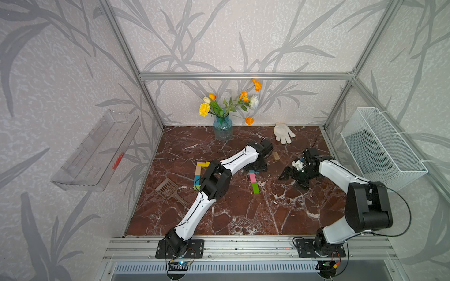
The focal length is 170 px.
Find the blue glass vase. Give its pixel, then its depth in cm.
(223, 124), 111.0 cm
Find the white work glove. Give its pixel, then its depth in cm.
(282, 133), 118.6 cm
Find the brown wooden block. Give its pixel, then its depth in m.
(276, 157), 1.052 m
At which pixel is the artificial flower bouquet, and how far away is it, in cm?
(211, 105), 101.7 cm
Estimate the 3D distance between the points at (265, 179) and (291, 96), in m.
0.550
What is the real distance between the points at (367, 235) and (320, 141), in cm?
56.2
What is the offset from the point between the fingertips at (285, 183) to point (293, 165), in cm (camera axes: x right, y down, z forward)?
4.0, -9.2, -0.1
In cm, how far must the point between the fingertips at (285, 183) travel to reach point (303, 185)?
10.1
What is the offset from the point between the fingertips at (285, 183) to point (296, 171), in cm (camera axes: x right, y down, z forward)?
3.1, -7.3, -6.8
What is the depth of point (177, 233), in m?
0.654
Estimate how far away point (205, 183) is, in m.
0.639
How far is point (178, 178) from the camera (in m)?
0.981
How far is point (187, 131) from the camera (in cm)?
121.1
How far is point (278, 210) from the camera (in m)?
0.862
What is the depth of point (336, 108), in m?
1.116
